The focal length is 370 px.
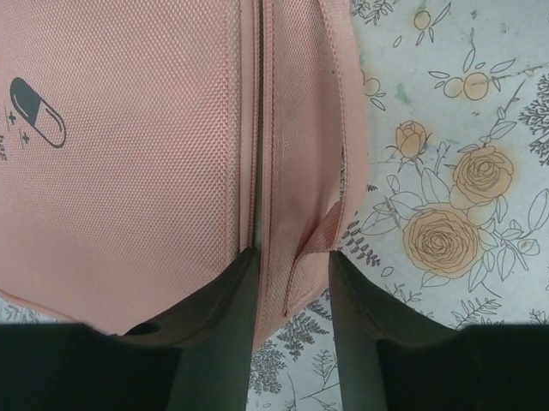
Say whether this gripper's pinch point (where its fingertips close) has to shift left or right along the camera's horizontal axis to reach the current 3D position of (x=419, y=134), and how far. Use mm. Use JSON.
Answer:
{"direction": "right", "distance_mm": 67}

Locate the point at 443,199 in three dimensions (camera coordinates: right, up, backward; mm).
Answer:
(89, 3, -187)

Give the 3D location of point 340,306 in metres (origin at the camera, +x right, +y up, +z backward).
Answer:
(0.016, -0.024, -0.087)

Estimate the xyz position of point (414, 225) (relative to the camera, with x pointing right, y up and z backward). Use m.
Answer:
(0.077, -0.011, -0.198)

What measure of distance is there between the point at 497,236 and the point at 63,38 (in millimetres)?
211

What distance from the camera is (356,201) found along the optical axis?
19.4 centimetres

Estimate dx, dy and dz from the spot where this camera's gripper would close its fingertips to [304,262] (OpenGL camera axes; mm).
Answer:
(6, -6, -19)

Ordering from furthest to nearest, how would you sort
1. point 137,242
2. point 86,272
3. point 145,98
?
point 86,272, point 137,242, point 145,98

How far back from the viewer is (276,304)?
0.155 meters

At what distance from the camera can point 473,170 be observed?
6.96 inches

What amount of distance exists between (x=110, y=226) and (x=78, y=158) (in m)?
0.031

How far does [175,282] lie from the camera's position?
15.4 cm

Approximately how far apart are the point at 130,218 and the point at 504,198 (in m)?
0.171

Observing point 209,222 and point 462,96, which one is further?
point 462,96

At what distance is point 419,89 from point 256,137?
0.339ft

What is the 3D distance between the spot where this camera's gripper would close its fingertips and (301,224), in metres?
0.015

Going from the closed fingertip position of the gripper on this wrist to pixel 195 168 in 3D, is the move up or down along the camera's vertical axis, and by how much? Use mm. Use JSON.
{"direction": "up", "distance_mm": 33}

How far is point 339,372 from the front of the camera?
0.287ft

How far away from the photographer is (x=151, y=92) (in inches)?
5.19

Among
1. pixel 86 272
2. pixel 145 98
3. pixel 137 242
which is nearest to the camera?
pixel 145 98

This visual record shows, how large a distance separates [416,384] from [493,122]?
0.543 feet

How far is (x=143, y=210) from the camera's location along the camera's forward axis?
14.8 cm

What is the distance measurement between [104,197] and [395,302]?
0.124 m

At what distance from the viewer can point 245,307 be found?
0.093 metres

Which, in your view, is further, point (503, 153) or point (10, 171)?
point (10, 171)

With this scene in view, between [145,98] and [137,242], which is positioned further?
[137,242]

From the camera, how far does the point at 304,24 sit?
0.135 metres
